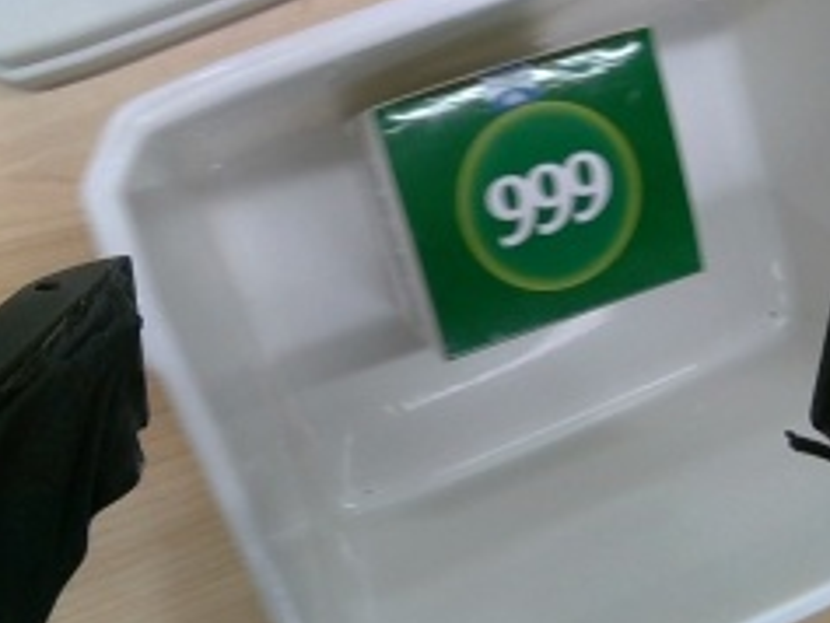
Q1. Determine the distance from the white bin at pixel <534, 519> to the green box at pixel <530, 155>. Round it.
A1. ~15 centimeters

Q2. between the green box and the white bin which is further from camera
A2. the white bin

Q3. What's the actual width across the green box? Round it.
A3. ~8 centimeters

